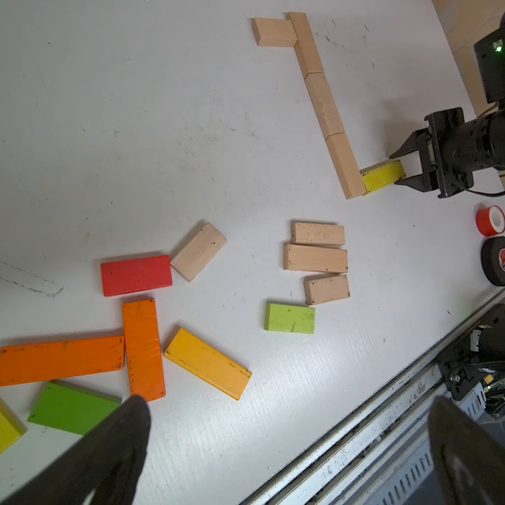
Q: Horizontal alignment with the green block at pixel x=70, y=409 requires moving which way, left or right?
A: Looks like left.
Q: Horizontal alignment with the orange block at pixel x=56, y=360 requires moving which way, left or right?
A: Looks like left.
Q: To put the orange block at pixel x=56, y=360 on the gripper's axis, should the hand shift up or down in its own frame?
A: The gripper should go down.
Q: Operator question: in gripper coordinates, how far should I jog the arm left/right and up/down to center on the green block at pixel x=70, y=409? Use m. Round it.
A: Move the gripper 0.19 m left and 0.13 m down.
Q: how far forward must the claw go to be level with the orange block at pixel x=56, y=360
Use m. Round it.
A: Close to 0.11 m.
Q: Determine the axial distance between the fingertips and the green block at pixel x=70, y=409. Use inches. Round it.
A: Looks like 4 in.
